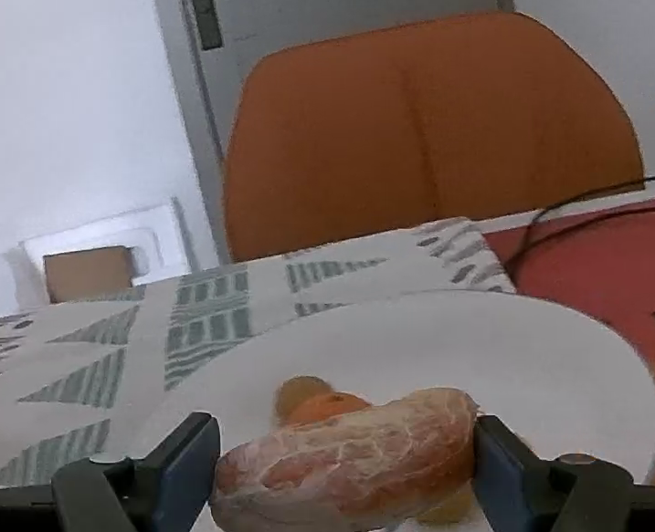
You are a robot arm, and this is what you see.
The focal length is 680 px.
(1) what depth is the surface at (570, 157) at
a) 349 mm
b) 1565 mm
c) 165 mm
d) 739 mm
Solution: d
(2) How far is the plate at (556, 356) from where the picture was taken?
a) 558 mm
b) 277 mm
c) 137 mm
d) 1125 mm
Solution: b
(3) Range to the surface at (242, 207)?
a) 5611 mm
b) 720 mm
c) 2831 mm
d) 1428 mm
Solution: b
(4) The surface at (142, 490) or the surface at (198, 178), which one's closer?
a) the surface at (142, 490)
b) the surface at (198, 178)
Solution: a
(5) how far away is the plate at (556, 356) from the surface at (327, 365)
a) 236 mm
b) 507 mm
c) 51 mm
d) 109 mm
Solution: d
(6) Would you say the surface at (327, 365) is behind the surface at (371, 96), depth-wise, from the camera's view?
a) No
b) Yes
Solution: a
